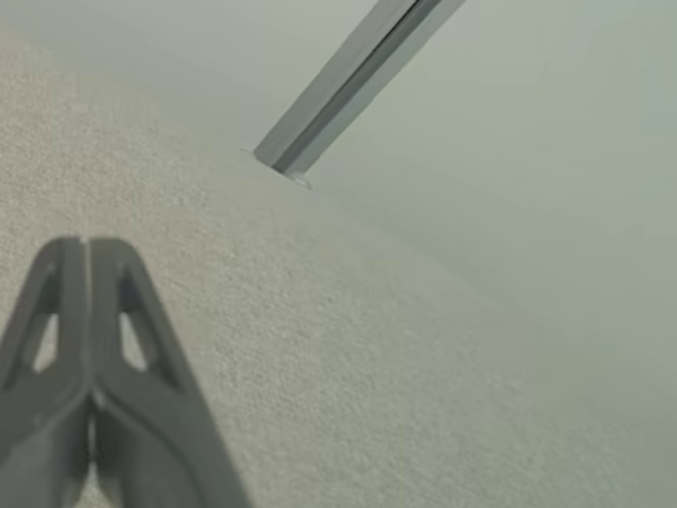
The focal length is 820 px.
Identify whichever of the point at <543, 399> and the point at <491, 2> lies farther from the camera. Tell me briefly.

Looks like the point at <491, 2>.

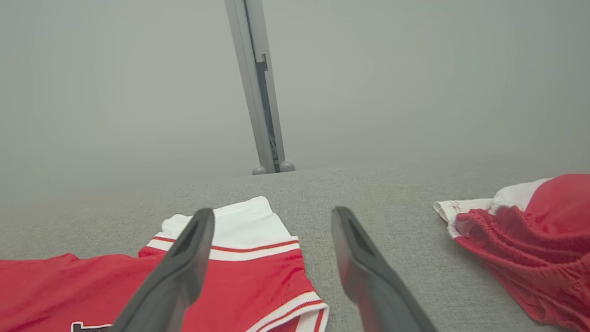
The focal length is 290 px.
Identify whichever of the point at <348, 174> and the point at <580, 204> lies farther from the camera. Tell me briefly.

Looks like the point at <348, 174>.

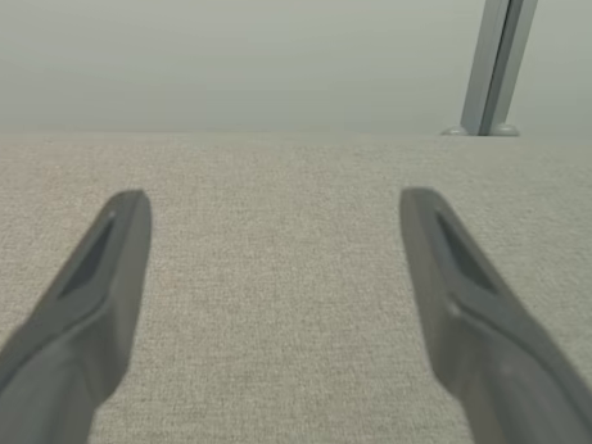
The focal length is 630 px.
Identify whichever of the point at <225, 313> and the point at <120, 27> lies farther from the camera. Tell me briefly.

Looks like the point at <120, 27>.

